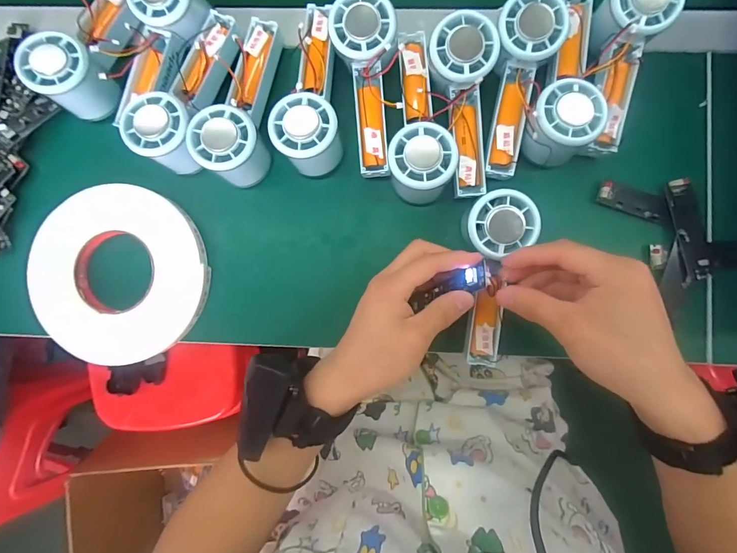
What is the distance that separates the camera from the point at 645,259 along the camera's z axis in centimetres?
34.3

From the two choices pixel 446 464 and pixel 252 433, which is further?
pixel 446 464

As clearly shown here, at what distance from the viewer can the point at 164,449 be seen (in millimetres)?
947

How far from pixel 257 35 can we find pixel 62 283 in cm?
30.0

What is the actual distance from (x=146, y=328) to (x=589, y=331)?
378 mm

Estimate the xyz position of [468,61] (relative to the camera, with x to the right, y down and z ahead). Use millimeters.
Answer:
(85, -180, 302)

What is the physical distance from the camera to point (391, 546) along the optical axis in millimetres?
283

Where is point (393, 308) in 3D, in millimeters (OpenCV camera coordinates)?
(19, 23, 281)

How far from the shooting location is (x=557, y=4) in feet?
0.95

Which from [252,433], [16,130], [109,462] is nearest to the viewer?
[252,433]

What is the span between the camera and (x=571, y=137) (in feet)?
0.96

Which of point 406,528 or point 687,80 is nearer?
point 406,528

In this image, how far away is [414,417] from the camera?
1.423 ft

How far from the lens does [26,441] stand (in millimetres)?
750

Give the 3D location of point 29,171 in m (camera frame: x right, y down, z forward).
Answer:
(-0.342, -0.107, 0.396)

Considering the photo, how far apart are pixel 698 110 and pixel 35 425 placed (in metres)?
1.11

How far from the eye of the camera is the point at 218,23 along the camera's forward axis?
352 millimetres

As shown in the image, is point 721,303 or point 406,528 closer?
point 406,528

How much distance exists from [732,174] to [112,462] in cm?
114.0

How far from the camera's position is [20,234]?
0.40 m

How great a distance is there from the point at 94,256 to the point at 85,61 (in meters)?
0.18

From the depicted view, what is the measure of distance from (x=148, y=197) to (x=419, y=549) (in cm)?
37.5

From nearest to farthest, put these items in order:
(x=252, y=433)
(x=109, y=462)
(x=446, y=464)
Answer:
(x=252, y=433), (x=446, y=464), (x=109, y=462)
